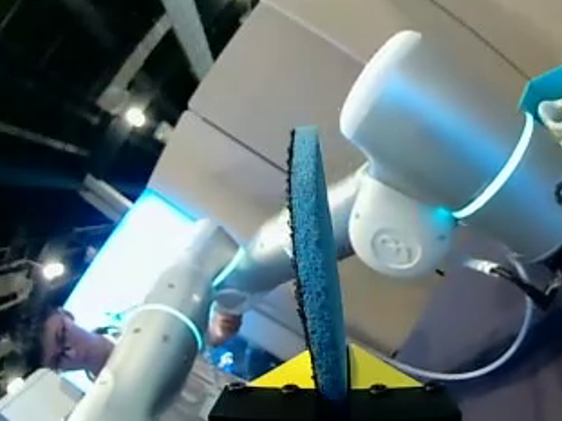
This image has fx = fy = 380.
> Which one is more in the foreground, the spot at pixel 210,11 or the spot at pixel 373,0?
I'd say the spot at pixel 373,0.
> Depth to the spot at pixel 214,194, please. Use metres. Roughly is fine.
Depth: 2.0 metres.
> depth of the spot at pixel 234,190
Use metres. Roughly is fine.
The camera is 2.0 metres from the spot at pixel 234,190.
